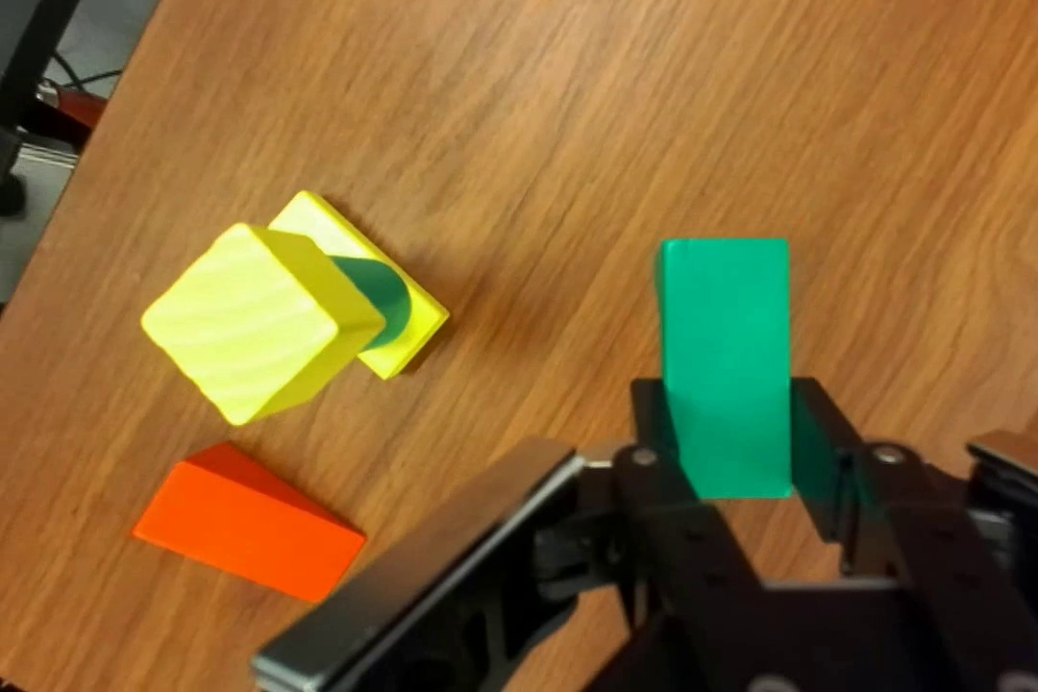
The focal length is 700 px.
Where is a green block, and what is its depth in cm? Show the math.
Pixel: (719, 277)
Edges: (721, 240), (726, 497)
Apparent size = sqrt((726 - 721)^2 + (497 - 240)^2) = 257 px
Actual size ≈ 5.7 cm
Depth = focal length * actual size / apparent size = 700 * 5.7 / 257 = 15.5 cm
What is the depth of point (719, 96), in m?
0.226
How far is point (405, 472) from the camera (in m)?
0.241
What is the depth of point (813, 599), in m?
0.095
